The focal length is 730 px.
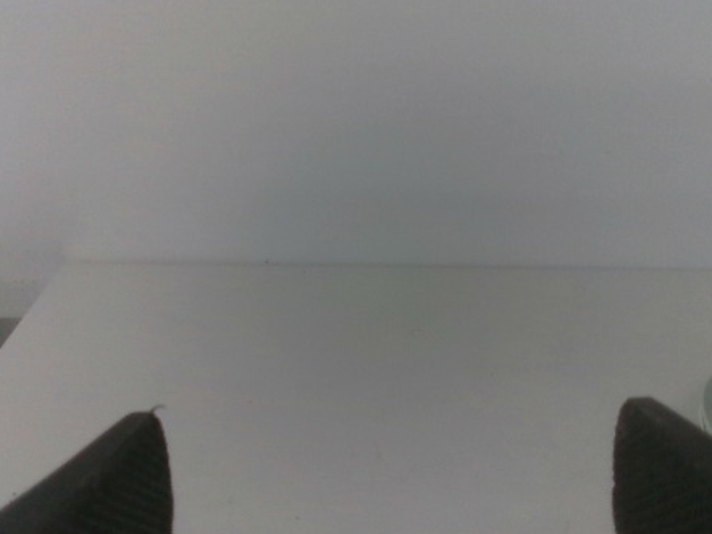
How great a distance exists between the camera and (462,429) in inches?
17.03

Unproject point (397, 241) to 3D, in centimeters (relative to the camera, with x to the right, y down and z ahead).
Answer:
(3.7, -2.3, 64.9)

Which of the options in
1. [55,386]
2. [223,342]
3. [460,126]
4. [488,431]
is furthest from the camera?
[460,126]

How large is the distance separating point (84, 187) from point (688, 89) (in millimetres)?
505

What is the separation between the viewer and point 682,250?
2.169 ft

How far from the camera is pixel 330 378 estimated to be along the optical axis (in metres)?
0.479

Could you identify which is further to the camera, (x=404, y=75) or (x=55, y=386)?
(x=404, y=75)

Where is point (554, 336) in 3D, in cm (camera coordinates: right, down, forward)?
(14.6, 5.1, 53.3)

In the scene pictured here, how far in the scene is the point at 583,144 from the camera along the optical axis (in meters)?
0.616

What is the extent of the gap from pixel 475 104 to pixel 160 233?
0.288 meters

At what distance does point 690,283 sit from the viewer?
0.617 m

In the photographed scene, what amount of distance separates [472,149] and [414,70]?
0.083 m

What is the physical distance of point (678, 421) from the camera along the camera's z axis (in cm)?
10.4

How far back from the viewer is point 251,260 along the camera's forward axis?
0.648m

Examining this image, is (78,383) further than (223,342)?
No

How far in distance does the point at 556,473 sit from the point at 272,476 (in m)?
0.155

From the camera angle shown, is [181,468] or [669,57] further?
[669,57]

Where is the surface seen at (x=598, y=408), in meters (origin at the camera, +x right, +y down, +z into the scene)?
(0.152, 0.089, 0.455)

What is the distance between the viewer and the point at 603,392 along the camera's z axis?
1.540 ft

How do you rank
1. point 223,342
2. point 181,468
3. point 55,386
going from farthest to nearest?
1. point 223,342
2. point 55,386
3. point 181,468

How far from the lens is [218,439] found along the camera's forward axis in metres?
0.419

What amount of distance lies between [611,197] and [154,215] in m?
0.395

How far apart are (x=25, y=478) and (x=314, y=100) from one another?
1.143ft
